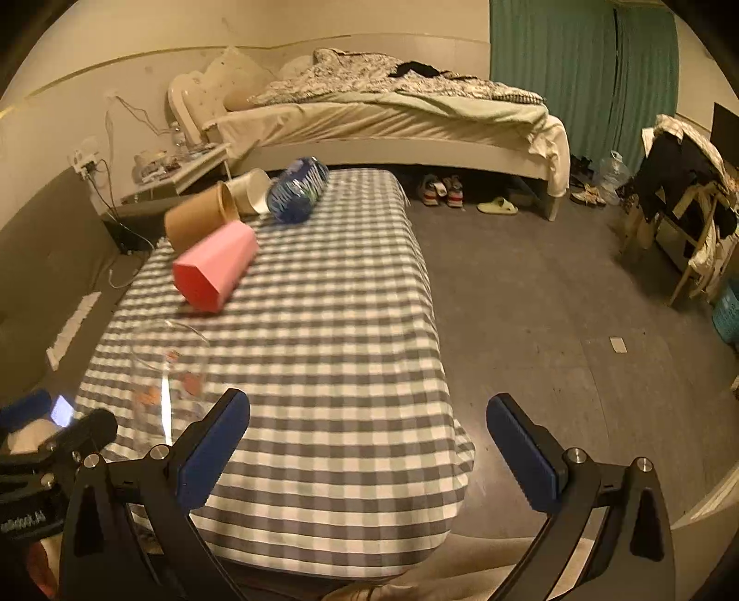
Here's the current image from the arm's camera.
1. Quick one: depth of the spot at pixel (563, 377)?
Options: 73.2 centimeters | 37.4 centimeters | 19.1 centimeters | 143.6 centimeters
73.2 centimeters
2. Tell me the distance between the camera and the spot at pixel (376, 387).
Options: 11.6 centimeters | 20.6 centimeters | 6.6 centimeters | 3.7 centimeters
20.6 centimeters
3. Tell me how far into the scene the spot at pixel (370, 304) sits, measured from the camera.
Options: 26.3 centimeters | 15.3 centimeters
26.3 centimeters
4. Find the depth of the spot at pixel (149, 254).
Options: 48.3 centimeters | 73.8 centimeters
73.8 centimeters
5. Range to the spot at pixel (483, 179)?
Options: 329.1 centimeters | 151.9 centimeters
151.9 centimeters
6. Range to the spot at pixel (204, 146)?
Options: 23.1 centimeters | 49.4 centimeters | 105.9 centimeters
105.9 centimeters
